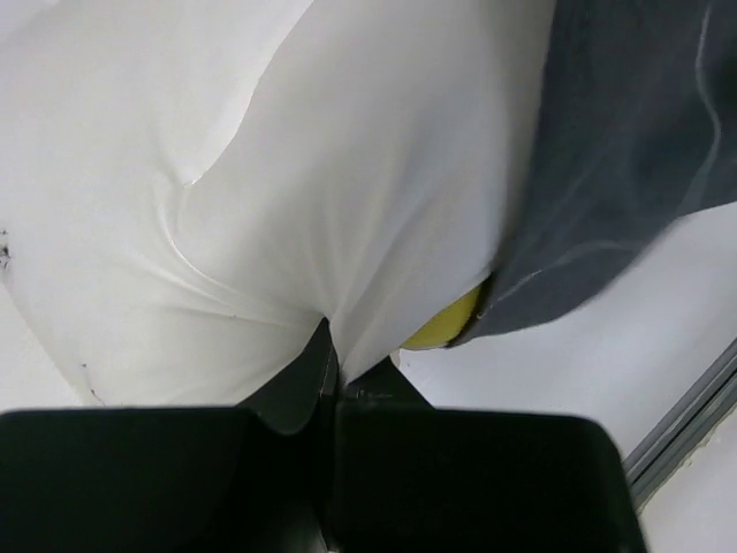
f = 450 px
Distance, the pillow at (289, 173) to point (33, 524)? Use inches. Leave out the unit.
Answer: 10.7
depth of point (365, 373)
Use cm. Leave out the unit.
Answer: 9.8
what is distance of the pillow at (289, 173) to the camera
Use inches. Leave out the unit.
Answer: 11.3
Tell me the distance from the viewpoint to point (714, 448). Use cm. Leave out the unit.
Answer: 41.2
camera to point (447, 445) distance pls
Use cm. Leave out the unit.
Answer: 3.3
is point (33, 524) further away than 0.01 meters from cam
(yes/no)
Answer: yes
